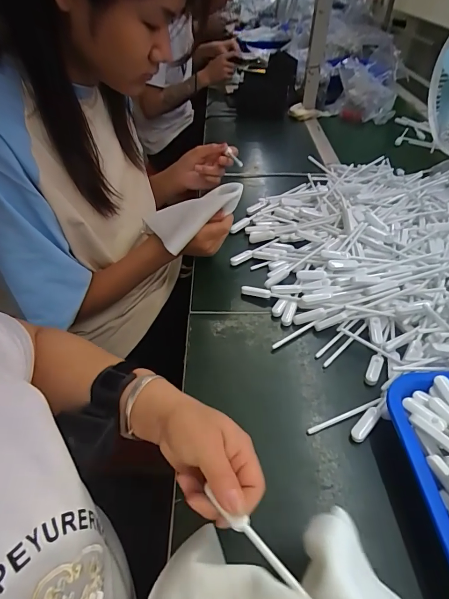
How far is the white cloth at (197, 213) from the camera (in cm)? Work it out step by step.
Endpoints: (162, 244), (241, 183)
Actual size ≈ 14.4 cm
Size in the image = √((241 - 162)² + (244 - 183)²) = 100 px
Focal length ≈ 350 px
Distance from the camera = focal length · actual size / size in the image = 350 · 14.4 / 100 = 50.4 cm
